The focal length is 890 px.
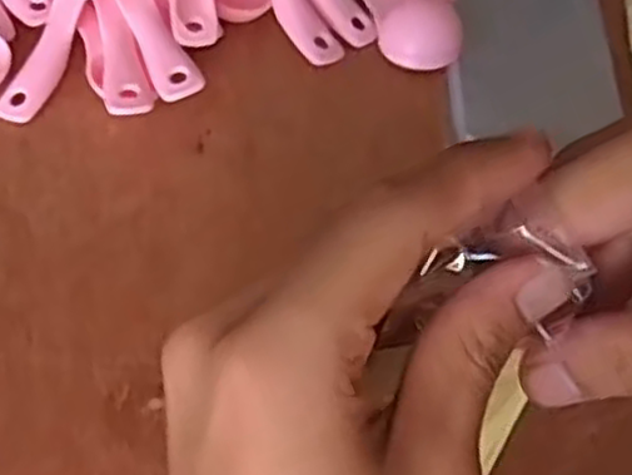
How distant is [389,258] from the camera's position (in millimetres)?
174

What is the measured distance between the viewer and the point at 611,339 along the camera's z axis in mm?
211

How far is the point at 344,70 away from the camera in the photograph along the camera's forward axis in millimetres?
415

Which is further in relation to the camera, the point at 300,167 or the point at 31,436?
the point at 300,167

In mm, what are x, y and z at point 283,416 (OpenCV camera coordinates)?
(-6, 33, 164)

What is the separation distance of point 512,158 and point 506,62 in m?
0.244

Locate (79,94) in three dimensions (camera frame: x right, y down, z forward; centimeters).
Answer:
(-10.4, -6.3, 39.0)

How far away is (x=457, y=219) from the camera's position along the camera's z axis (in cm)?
18.0

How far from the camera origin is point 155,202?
1.194ft

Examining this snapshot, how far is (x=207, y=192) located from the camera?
36.9cm

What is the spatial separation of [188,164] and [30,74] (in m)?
0.083

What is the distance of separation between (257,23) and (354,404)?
0.947 ft

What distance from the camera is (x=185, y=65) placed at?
376 mm

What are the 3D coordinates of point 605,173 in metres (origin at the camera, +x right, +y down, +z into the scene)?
(0.059, -0.013, 0.195)

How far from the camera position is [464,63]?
0.419 m

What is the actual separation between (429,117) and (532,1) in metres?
0.089

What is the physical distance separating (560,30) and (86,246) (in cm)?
24.2

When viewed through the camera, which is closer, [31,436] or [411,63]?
[31,436]

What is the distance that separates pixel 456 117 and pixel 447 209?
0.231 metres

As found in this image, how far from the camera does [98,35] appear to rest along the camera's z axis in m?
0.392
